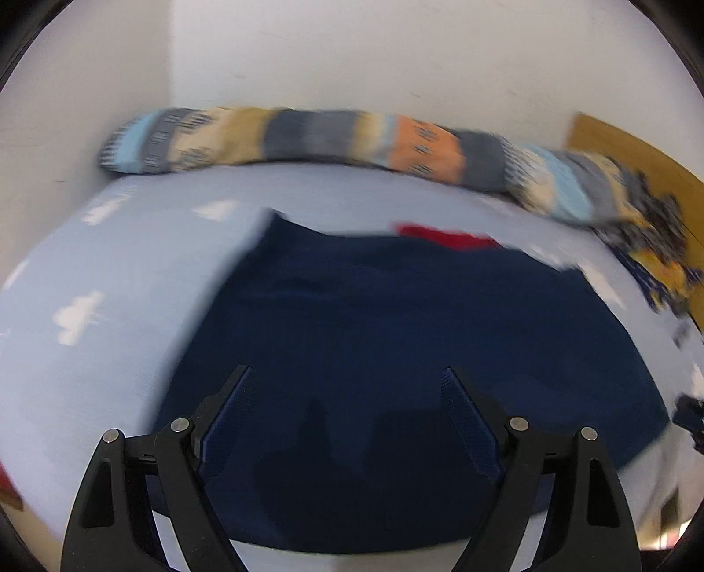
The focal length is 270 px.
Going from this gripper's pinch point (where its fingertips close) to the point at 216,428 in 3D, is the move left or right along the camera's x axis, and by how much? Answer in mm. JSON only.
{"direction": "left", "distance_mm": 41}

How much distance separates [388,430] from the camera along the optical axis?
0.17 m

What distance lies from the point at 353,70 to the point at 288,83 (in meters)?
0.27

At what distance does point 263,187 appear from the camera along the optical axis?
501mm

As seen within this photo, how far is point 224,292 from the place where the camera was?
0.821 feet

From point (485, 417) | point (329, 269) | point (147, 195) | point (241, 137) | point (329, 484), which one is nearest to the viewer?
point (485, 417)

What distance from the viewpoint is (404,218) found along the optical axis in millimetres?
439

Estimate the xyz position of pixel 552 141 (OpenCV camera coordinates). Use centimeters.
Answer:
(101.5, -77.2, 90.5)

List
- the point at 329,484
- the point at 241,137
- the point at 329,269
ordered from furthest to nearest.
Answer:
the point at 241,137
the point at 329,269
the point at 329,484

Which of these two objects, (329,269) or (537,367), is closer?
(537,367)

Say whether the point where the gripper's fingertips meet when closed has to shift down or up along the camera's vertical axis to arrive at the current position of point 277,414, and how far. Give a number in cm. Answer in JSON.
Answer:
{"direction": "down", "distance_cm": 5.3}

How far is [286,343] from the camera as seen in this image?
0.23m

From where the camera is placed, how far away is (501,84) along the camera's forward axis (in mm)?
772

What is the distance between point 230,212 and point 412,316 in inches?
13.89

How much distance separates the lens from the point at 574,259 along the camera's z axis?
16.47 inches

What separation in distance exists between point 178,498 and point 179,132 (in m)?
0.83

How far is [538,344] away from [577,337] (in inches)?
2.66

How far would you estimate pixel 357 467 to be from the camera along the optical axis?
0.503 feet

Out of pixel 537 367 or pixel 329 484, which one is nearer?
pixel 329 484

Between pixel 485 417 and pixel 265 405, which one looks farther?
pixel 265 405

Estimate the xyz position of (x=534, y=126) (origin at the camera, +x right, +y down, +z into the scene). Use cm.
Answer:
(87.8, -80.2, 88.1)

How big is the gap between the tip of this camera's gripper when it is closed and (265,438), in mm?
95

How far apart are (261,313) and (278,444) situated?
0.13m

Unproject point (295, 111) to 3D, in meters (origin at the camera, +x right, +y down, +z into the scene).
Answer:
(-0.143, -0.474, 0.571)

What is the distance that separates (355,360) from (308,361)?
4.0 centimetres

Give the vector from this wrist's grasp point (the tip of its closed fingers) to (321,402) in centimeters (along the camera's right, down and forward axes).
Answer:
(-2.1, 4.5, 5.9)

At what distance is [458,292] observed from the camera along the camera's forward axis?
0.848 ft
